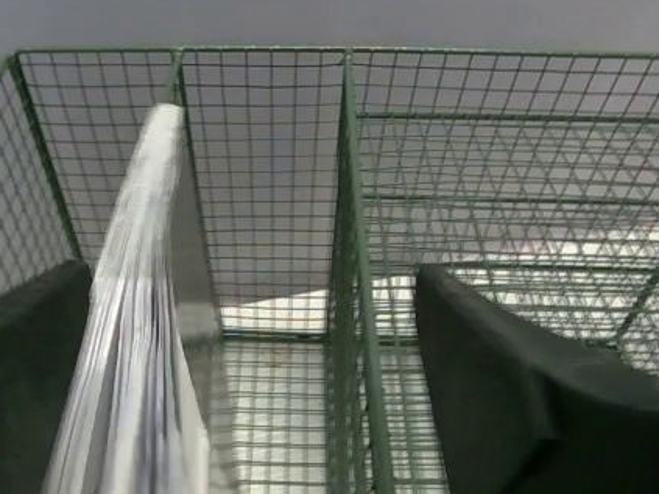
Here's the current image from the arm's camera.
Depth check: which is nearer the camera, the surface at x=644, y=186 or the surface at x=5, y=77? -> The surface at x=5, y=77
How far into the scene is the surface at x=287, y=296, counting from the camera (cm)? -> 51.1 cm
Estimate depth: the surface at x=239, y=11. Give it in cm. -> 34.3 cm
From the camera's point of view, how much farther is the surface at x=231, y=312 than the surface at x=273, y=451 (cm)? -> 7.8 cm
